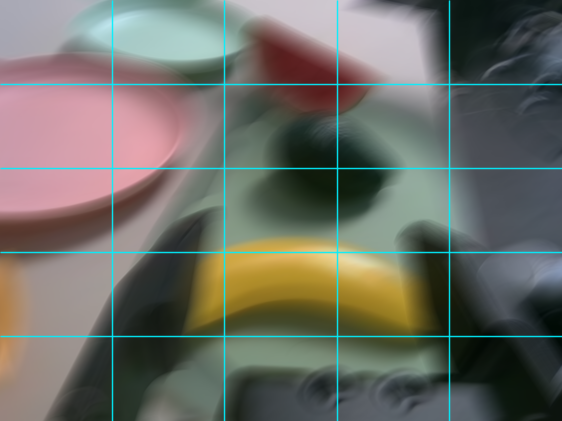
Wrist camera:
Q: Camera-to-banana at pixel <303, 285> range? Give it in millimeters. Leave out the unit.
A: 186
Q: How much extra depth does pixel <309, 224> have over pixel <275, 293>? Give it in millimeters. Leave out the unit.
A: 66
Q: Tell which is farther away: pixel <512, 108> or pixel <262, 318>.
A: pixel <512, 108>
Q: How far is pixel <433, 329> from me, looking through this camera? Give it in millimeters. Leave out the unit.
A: 102
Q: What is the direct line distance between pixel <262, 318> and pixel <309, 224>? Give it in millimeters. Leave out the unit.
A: 82
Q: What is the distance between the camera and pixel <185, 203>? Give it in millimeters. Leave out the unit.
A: 252
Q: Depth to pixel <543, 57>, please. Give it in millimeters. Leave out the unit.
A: 2614
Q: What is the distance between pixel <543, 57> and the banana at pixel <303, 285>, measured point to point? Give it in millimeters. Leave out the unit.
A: 3365
